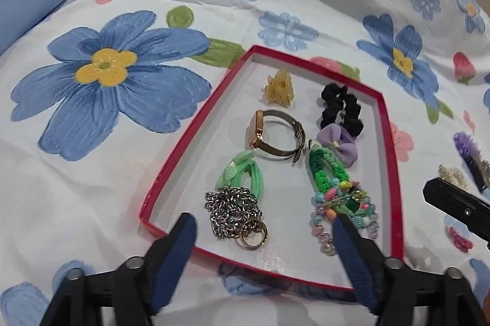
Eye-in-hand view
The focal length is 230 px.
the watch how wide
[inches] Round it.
2
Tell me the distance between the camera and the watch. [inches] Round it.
9
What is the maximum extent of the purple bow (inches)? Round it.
2
